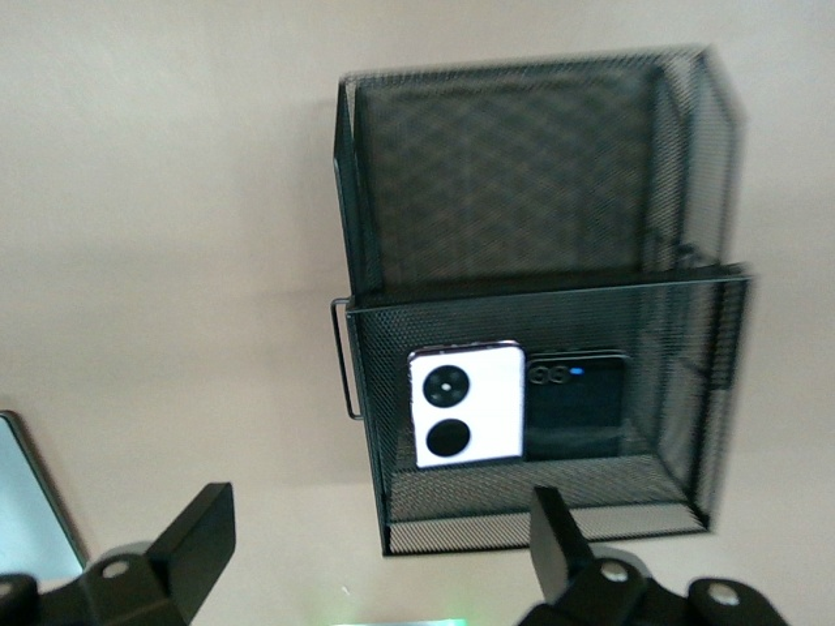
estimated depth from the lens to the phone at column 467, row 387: 0.335 metres.
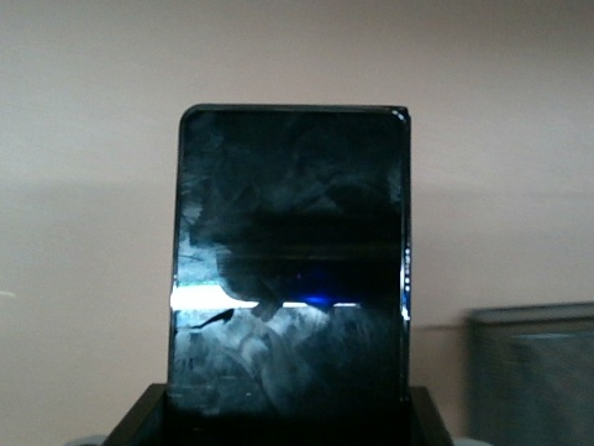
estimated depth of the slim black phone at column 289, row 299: 0.137 metres.
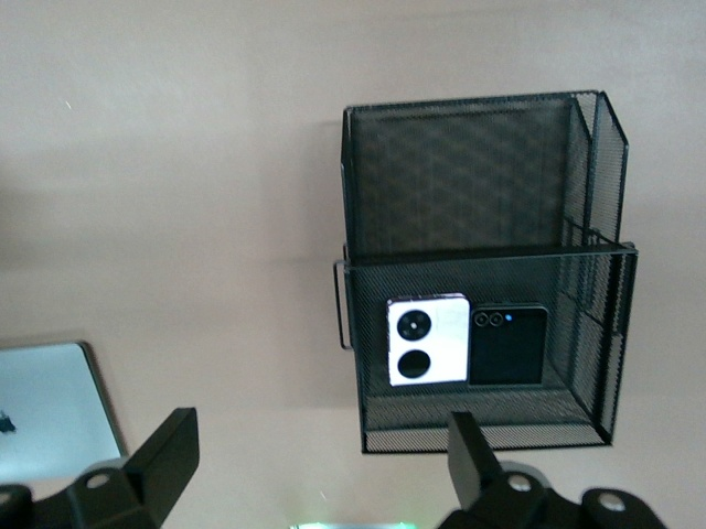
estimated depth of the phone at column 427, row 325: 0.391 metres.
